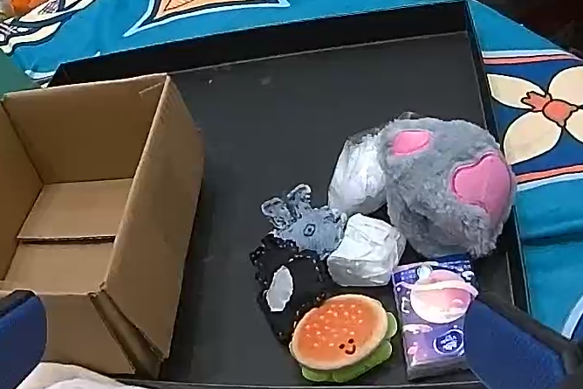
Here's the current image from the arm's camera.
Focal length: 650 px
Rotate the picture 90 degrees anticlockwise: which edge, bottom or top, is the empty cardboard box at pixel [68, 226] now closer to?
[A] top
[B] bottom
B

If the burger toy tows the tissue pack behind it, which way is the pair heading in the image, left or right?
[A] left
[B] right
A

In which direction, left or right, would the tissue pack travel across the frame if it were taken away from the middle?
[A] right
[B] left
A

